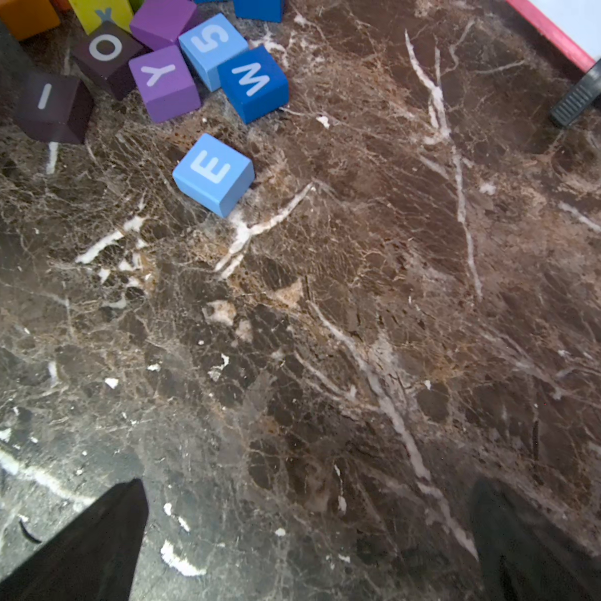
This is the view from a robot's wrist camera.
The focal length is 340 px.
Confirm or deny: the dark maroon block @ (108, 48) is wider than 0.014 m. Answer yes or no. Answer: yes
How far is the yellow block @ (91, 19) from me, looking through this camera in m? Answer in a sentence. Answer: It's 0.193 m away.
